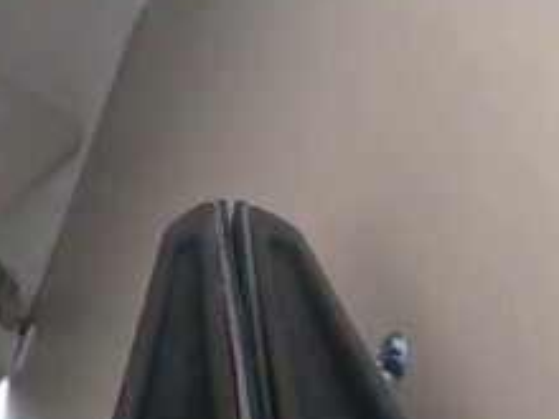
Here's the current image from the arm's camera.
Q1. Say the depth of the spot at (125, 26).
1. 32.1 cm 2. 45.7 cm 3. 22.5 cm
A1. 2

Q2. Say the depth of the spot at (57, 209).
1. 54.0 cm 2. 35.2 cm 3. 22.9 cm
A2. 1

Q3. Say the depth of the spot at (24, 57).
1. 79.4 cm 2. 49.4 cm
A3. 2

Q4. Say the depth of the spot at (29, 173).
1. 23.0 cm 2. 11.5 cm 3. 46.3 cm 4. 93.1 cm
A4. 3

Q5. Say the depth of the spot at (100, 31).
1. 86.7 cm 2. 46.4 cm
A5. 2

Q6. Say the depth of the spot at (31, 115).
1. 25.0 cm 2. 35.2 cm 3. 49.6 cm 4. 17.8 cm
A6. 3

